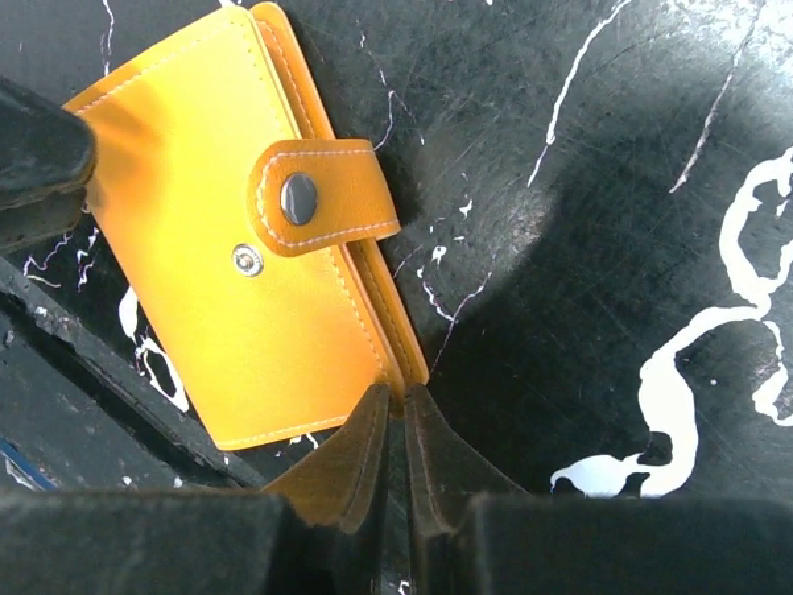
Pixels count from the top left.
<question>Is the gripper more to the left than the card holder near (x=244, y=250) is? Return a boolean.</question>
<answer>False</answer>
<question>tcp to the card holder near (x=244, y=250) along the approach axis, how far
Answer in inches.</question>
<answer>Around 1.0 inches.</answer>
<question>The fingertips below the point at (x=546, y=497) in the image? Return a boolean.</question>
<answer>False.</answer>
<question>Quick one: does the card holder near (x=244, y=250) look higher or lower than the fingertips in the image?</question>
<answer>Higher.</answer>
